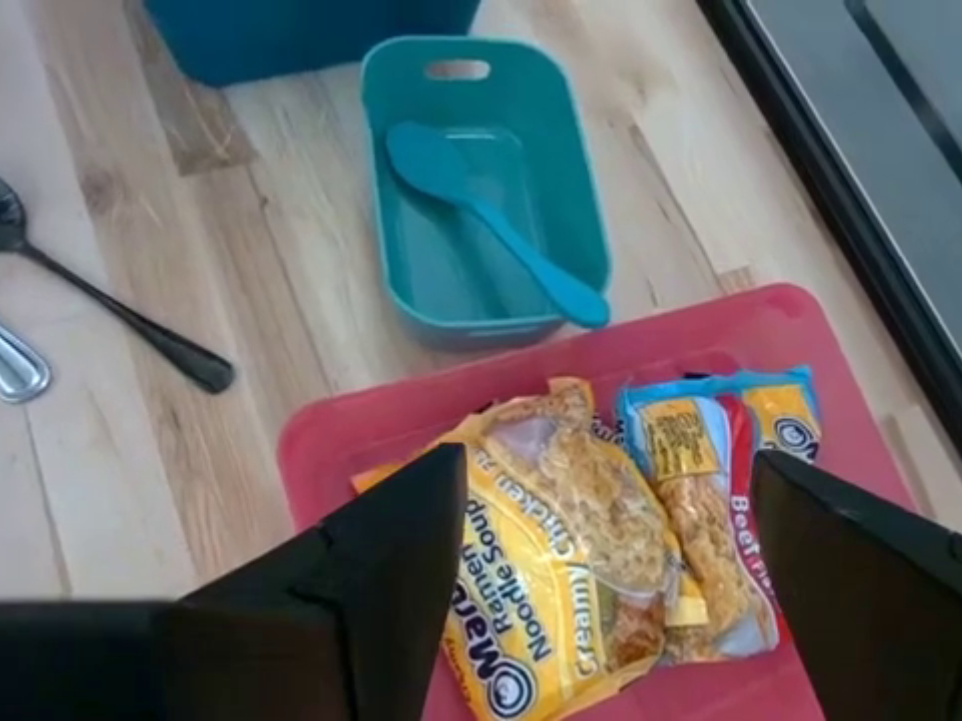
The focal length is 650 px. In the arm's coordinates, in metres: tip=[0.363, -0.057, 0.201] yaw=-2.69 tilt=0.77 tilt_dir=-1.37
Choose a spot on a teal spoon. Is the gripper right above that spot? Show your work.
Teal spoon: at (502, 231)
Where the gripper would land: (478, 560)
Error right in the picture ≈ 0.003 m
Error up in the picture ≈ 0.153 m
Picture right, in the arm's axes = (cos(yaw), sin(yaw)) = (cos(-2.69), sin(-2.69)) = (-0.900, -0.436)
Picture up, in the arm's axes = (-sin(yaw), cos(yaw)) = (0.436, -0.900)
Move = error right · picture right + error up · picture up = 0.003 · (-0.900, -0.436) + 0.153 · (0.436, -0.900) = (0.064, -0.139) m
New position = tip + move = (0.363, -0.057) + (0.064, -0.139) = (0.427, -0.196) m
Length of the move = √(0.064² + (-0.139)²) = 0.153 m
Lined up (within 0.02 m)? 0.153 ≥ 0.02, so no
